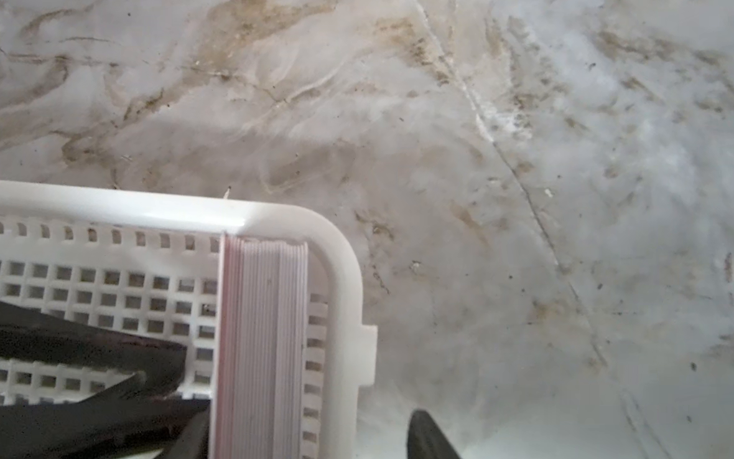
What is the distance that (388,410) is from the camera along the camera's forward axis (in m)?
0.154

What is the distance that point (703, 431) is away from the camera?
0.159 metres

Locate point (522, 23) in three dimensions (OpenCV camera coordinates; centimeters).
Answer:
(5.8, -7.4, 16.3)

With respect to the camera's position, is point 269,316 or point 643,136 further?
point 643,136

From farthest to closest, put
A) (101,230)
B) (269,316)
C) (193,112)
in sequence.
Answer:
(193,112) → (101,230) → (269,316)

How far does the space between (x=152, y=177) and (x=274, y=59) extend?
6.5cm

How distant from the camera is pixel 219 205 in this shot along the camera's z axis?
11.2 centimetres

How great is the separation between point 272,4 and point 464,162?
3.75 inches

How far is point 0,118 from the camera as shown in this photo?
15.1 cm

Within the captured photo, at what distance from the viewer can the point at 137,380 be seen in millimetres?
132

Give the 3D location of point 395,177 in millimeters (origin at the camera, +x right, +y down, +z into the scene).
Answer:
(10, -19, 158)

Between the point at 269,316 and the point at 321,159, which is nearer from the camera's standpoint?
the point at 269,316

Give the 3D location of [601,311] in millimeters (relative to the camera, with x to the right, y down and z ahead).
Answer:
(79, 25, 159)

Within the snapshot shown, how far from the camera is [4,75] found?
0.498 feet

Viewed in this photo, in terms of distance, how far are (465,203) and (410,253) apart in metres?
0.026

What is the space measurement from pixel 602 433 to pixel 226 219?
0.463ft

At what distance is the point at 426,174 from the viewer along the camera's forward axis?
159mm

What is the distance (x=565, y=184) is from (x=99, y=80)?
0.183 metres

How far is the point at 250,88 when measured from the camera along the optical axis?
0.157 m

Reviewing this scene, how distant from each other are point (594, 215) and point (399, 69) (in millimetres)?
85

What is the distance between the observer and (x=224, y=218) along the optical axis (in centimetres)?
11.2

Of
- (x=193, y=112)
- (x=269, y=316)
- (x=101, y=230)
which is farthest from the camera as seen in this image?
(x=193, y=112)

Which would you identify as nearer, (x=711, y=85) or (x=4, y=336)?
(x=4, y=336)
